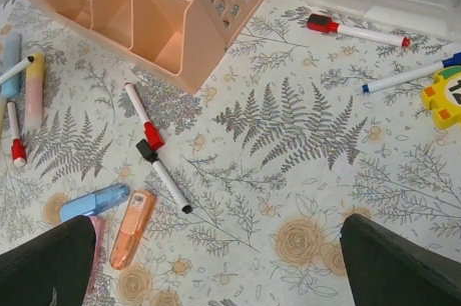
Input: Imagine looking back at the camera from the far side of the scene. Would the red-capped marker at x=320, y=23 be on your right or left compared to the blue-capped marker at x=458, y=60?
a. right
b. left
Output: a
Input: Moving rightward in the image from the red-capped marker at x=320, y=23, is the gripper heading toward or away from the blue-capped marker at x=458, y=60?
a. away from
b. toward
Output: b
